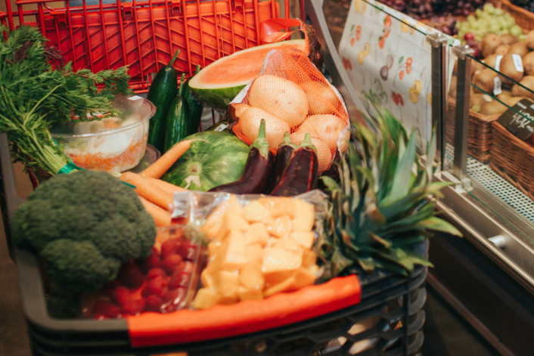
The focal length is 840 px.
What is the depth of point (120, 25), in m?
1.43
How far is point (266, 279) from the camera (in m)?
0.98
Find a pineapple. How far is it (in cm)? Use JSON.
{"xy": [381, 202], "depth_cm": 100.6}
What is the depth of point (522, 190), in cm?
182.5
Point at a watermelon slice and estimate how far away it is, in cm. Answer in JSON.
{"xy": [233, 74], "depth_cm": 138.5}
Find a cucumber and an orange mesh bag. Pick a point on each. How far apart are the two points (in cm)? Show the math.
Cucumber: at (161, 102), depth ≈ 139.4 cm
Orange mesh bag: at (292, 106), depth ≈ 132.0 cm
Gap in the image plane ≈ 22.5 cm
Depth gap = 139.4 − 132.0 = 7.4 cm
Straight-line distance = √(gap in the image plane² + depth gap²) = √(22.5² + 7.4²) = 23.7 cm
